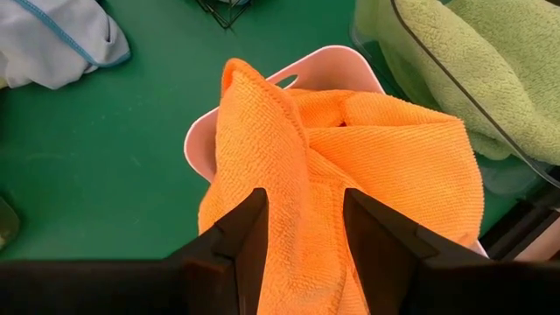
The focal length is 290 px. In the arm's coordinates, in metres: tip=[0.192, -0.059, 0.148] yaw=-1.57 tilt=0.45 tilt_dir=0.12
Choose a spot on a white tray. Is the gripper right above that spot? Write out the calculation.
White tray: at (197, 139)
Where the gripper would land: (304, 202)
Offset right in the picture ~ -0.070 m
Offset up in the picture ~ 0.038 m
Picture right, in the arm's axes = (cos(yaw), sin(yaw)) = (cos(-1.57), sin(-1.57)) = (0.001, -1.000)
Picture up, in the arm's axes = (-sin(yaw), cos(yaw)) = (1.000, 0.001)
Move = offset right * picture right + offset up * picture up = -0.070 * (0.001, -1.000) + 0.038 * (1.000, 0.001) = (0.038, 0.070) m
New position = tip + move = (0.192, -0.059) + (0.038, 0.070) = (0.230, 0.011) m
Distance to move = sqrt(0.038**2 + 0.070**2) = 0.080 m
Lined up (within 0.02 m)? 0.080 >= 0.02, so no
